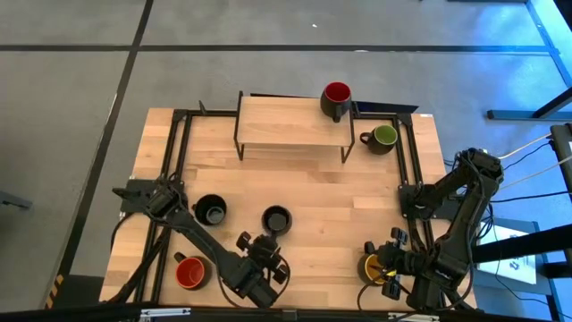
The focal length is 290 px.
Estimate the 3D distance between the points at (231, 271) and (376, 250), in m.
0.421
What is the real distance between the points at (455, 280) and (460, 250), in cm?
7.4
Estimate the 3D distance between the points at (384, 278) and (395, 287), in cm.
3.5
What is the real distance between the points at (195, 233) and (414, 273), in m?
0.535
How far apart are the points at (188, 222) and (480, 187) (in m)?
0.652
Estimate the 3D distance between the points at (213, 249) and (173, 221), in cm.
11.1
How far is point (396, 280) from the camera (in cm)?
74.2
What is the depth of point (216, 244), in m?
0.665
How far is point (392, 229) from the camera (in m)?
0.787
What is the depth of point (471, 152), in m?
0.697
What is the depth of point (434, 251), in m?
0.621
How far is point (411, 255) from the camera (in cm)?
71.3
